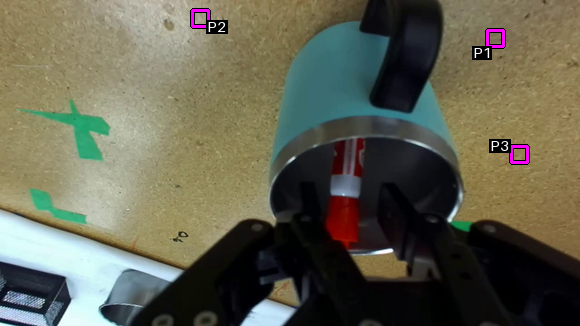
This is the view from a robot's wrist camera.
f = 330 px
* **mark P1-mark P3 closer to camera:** Mark P1
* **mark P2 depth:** 21.3 cm
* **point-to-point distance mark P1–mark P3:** 10.8 cm
